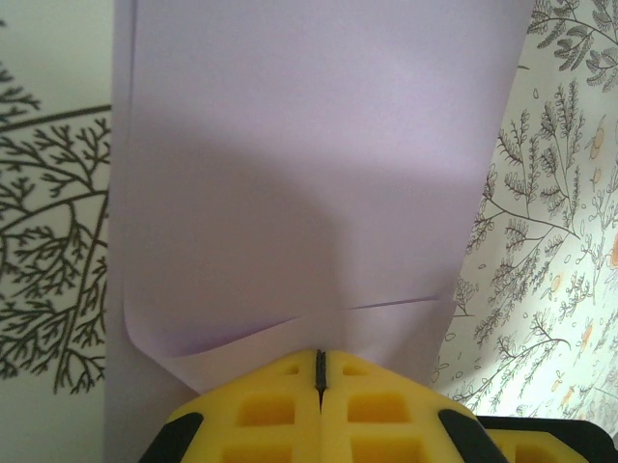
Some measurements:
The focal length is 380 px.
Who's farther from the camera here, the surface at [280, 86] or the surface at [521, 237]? the surface at [521, 237]
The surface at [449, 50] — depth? 3.7 inches
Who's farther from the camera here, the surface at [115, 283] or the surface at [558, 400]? the surface at [558, 400]
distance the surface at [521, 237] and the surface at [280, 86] 4.7 inches
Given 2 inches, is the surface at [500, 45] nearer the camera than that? no
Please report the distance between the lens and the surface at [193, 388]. 2.9 inches
